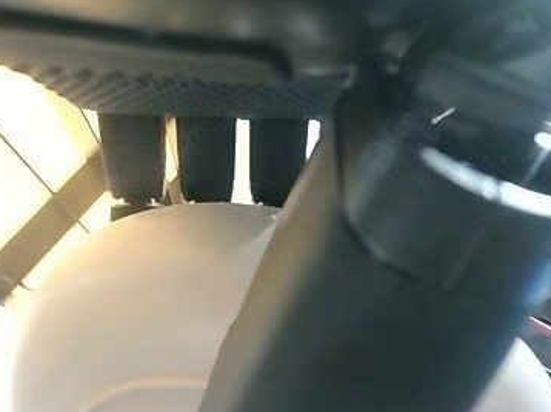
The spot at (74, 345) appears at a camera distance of 9.5 cm.
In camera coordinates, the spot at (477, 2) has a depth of 5.4 cm.
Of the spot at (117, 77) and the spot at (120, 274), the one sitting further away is the spot at (120, 274).
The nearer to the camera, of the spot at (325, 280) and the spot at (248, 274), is the spot at (325, 280).
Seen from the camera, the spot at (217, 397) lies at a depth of 7.1 cm.
